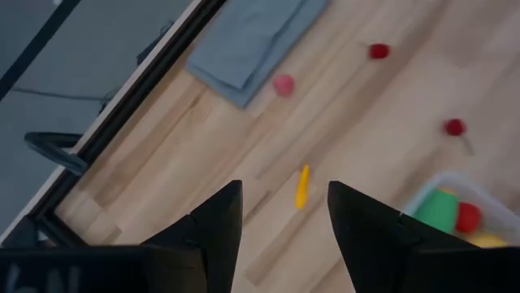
1. What's the camera's distance to the pink strawberry? In inches, please. No need to be exact.
15 inches.
